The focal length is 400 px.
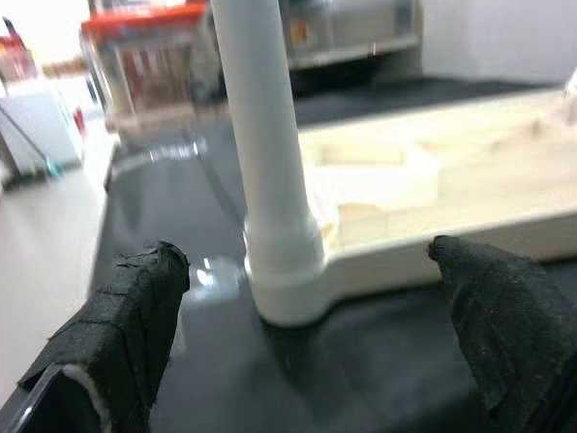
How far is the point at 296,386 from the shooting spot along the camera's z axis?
0.20m

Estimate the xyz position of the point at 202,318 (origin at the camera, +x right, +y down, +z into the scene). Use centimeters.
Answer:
(-5.6, 6.7, 25.8)

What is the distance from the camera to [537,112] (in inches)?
19.81

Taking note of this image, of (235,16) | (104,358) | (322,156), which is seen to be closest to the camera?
(104,358)

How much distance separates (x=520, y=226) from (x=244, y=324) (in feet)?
0.60

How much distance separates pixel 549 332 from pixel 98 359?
72 mm

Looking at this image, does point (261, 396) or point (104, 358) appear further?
point (261, 396)

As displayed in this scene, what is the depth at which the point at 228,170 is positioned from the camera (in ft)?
1.78

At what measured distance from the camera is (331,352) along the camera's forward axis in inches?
8.43

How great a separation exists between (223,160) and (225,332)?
38.5cm

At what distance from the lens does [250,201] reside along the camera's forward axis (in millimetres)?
228

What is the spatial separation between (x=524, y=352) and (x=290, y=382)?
0.15 m

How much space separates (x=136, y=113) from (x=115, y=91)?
0.09 meters

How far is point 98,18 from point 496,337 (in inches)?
49.03

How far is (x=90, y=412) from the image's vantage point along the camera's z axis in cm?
6.1

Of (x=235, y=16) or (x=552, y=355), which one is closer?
(x=552, y=355)

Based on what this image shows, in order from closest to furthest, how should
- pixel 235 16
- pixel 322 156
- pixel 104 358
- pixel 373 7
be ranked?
pixel 104 358 → pixel 235 16 → pixel 322 156 → pixel 373 7

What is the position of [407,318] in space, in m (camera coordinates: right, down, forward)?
(0.070, 0.060, 0.230)

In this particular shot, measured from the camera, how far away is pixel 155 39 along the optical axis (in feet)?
3.64

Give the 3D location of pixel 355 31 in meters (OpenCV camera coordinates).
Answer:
(0.161, -0.440, 0.940)

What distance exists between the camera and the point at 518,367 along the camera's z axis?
0.07 meters

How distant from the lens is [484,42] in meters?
0.87
